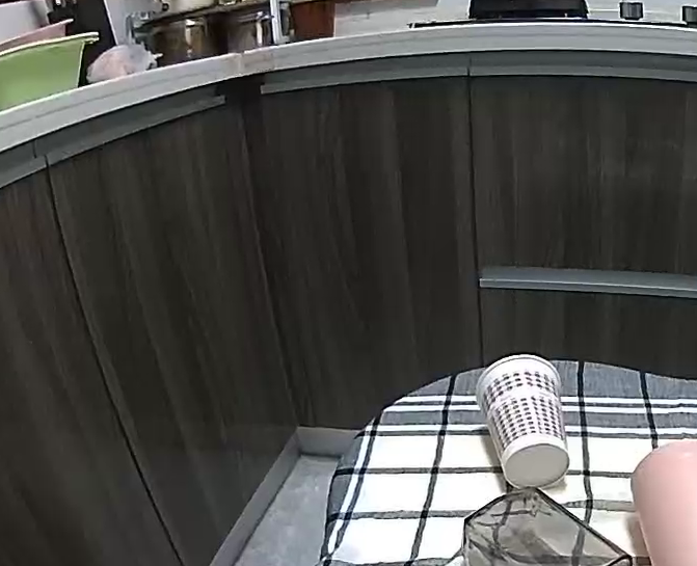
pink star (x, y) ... Not in this picture.
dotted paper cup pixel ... (520, 406)
